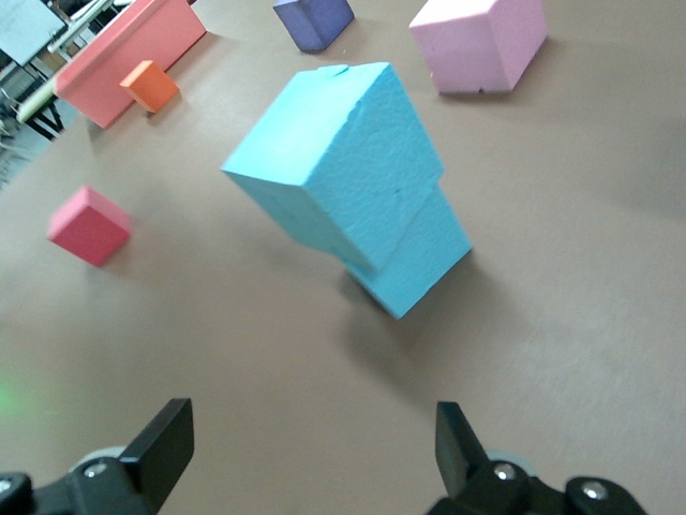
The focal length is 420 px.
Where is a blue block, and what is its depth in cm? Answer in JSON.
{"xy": [339, 161], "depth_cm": 16.1}
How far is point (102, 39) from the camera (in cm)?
89.5
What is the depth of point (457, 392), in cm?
19.6
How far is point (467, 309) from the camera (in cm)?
21.9
